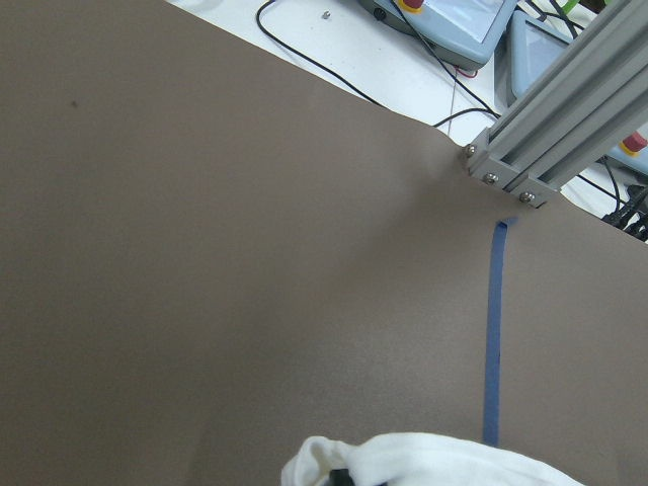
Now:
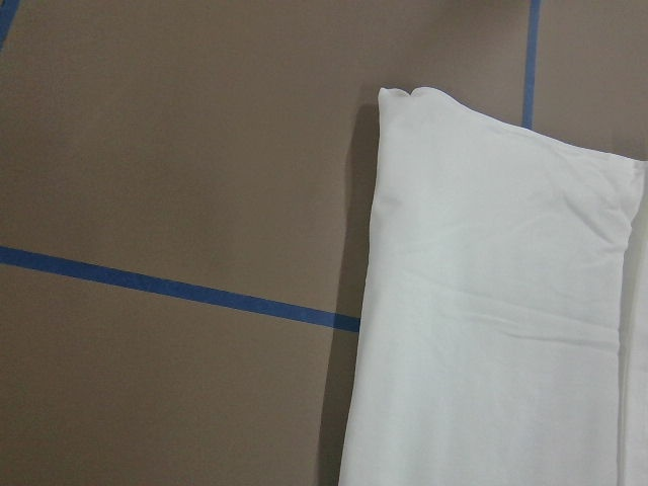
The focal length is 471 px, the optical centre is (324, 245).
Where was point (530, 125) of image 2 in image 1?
[496, 435]
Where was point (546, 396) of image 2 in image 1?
out of view
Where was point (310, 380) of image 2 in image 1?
out of view
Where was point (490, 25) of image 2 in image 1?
[438, 277]
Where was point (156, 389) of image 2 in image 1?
out of view
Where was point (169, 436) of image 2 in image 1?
out of view
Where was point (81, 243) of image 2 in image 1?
out of view
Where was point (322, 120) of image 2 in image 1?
[139, 422]
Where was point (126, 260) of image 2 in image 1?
out of view
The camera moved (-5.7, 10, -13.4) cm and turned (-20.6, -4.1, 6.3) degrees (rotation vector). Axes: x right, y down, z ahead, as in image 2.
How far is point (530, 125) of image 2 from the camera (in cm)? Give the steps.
Match in image 1: (496, 435)
Lens distortion: small
Without the rotation = (496, 435) rotated by (20.6, 4.1, -6.3) degrees = (532, 239)
Disparity in y = 239 − 125 = 114 px
Pixels from centre = 239 − 245 = -6 px
Depth = (focal length × move down − pixels from centre × move ahead) / disparity = (471 × 10 − (-6) × (-13.4)) / 114 = (4710 − 80.4) / 114 = 4629.6 / 114 = 40.6 cm
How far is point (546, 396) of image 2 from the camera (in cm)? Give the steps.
Match in image 1: out of view, so can't triangulate
Estimated depth ≈ 34.9 cm
